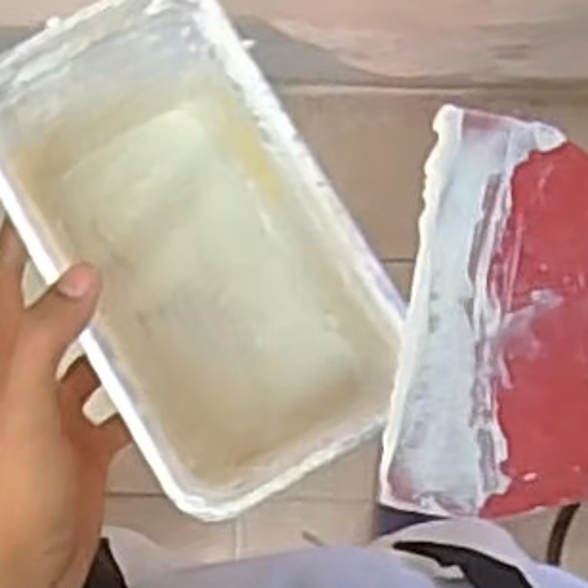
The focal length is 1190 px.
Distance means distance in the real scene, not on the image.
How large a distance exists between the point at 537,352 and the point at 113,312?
259mm

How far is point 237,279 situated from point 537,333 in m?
0.226

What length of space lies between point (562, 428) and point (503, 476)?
24mm

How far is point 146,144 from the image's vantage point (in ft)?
1.948

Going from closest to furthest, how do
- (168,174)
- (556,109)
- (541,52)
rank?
1. (168,174)
2. (541,52)
3. (556,109)

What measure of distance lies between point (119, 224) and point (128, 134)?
45 millimetres

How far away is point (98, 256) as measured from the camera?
23.21 inches

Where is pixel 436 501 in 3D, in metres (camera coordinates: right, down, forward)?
(0.044, 0.064, 0.380)

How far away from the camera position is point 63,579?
0.470 m

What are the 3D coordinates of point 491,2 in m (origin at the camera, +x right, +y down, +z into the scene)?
(0.200, -0.297, 1.224)

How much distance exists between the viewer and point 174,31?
1.669 ft

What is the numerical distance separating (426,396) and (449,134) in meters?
0.083

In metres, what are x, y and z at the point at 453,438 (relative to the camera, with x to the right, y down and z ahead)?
(0.049, 0.045, 0.381)

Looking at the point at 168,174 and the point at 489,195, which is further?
the point at 168,174

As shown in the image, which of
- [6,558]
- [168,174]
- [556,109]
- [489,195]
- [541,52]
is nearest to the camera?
[489,195]

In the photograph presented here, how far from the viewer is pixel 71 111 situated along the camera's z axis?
0.527 m

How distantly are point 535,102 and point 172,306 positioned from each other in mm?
1106

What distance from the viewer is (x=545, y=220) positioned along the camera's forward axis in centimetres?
38.6

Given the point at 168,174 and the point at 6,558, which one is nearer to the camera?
the point at 6,558

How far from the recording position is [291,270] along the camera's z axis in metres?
0.583

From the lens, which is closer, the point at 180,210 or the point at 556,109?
the point at 180,210

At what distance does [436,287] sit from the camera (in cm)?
38.0

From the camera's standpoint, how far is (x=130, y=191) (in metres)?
0.593
